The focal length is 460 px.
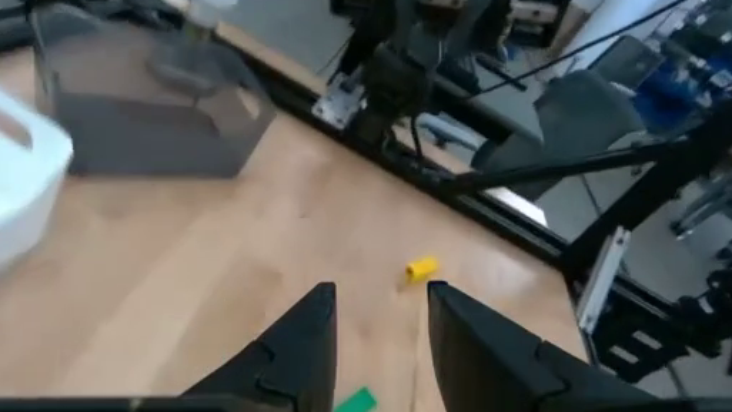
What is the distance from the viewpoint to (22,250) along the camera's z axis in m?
0.291

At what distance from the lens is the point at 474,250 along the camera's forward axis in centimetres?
61.6

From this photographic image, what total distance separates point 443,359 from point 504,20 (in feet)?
1.073

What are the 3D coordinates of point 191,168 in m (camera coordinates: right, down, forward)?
(-0.166, -0.035, 0.431)

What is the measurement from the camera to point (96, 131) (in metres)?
0.350

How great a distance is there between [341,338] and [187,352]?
13.1cm

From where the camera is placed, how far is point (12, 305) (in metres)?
0.272

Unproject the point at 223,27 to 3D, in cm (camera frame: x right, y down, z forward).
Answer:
(-23.6, -29.4, 75.3)

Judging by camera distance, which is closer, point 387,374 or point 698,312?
point 387,374

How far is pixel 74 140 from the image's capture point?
0.346 m

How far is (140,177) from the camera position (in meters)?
0.408

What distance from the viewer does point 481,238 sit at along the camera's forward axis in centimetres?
65.0

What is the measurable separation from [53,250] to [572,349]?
54.9cm

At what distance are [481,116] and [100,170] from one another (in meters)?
0.727

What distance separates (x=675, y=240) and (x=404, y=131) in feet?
13.096

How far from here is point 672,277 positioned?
3.246 meters

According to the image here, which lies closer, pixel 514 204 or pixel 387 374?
pixel 387 374

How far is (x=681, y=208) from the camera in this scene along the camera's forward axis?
4.531 metres

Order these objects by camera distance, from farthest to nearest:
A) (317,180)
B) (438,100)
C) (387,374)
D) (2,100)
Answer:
(438,100), (317,180), (387,374), (2,100)

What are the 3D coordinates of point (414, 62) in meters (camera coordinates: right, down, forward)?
(0.060, -0.183, 0.596)

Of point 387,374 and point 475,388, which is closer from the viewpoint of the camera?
point 475,388

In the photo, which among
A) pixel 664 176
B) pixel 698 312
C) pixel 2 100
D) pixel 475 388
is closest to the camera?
pixel 475 388

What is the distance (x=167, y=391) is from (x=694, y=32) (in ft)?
18.350
